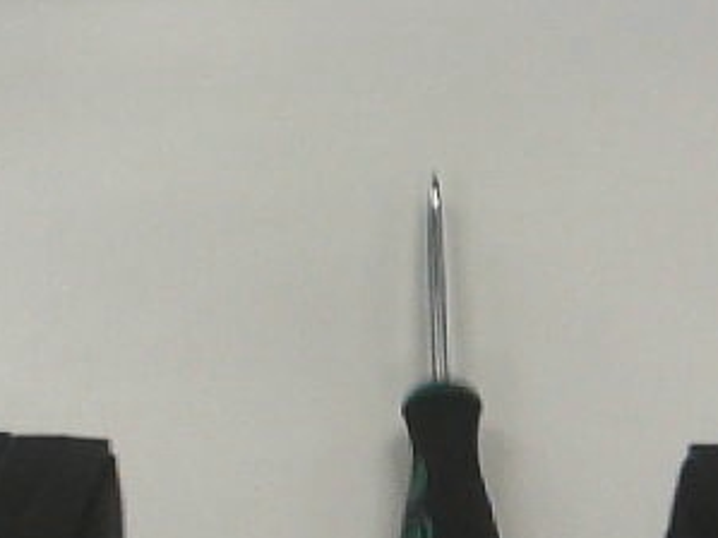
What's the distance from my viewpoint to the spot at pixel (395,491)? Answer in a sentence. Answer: The camera is separated from the spot at pixel (395,491) by 15.6in.
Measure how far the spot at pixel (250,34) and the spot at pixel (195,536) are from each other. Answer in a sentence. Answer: A straight line from the spot at pixel (250,34) to the spot at pixel (195,536) would be 9.7in long.
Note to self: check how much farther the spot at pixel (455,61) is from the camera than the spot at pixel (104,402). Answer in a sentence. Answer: Depth-wise, the spot at pixel (455,61) exceeds the spot at pixel (104,402) by 3.4in.
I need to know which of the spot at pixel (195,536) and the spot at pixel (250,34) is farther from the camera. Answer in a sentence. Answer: Of the spot at pixel (195,536) and the spot at pixel (250,34), the more distant from the viewpoint is the spot at pixel (250,34).
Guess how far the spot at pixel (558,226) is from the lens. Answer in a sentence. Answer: The distance from the camera to the spot at pixel (558,226) is 17.9in.
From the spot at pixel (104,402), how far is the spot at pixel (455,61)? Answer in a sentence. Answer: The segment joining the spot at pixel (104,402) and the spot at pixel (455,61) has a length of 8.3in.
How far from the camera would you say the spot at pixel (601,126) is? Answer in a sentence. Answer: From the lens, the spot at pixel (601,126) is about 19.1in away.
